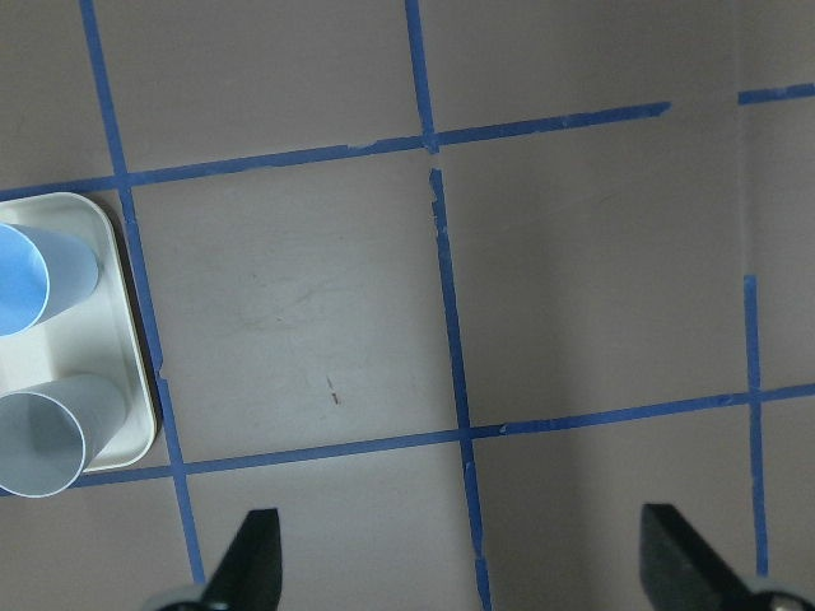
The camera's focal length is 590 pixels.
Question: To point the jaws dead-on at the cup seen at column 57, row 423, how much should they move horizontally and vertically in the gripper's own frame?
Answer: left: 29.1 cm, down: 6.5 cm

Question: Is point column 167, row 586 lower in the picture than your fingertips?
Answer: yes

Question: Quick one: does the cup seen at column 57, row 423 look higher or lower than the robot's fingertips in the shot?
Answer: higher

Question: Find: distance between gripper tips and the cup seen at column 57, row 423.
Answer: 42.1 cm

